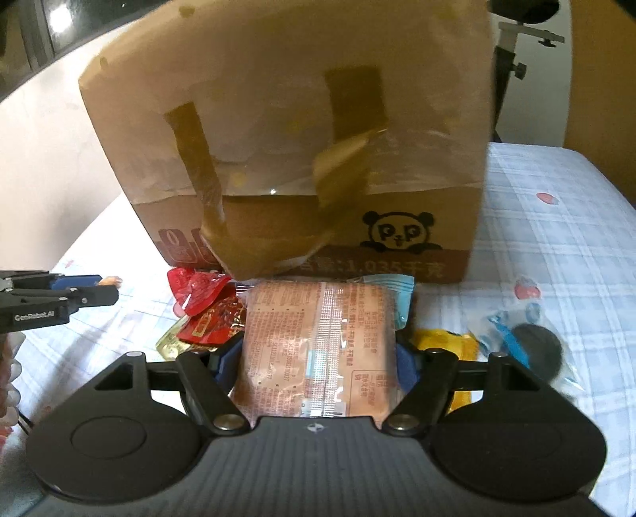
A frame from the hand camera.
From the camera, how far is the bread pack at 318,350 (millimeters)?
Approximately 117 millimeters.
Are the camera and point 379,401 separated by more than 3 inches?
Yes
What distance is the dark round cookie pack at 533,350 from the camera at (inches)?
About 6.0 inches from the camera.
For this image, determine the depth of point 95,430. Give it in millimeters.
42 millimeters from the camera.
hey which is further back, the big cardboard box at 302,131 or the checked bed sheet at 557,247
That would be the checked bed sheet.
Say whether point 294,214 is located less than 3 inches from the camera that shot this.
No
